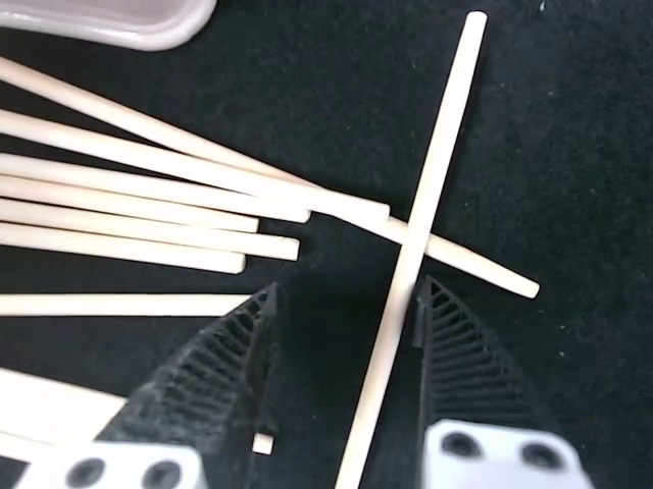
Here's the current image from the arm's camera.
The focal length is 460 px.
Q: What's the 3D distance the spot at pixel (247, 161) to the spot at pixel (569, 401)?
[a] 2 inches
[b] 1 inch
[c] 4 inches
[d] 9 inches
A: c
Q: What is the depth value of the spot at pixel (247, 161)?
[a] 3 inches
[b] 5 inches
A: b
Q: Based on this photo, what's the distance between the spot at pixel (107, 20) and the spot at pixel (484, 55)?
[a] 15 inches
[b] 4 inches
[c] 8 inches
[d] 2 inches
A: b
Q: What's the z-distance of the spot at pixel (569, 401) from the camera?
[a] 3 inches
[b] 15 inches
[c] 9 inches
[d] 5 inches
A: d
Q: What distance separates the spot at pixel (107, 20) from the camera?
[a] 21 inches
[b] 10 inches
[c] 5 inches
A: c
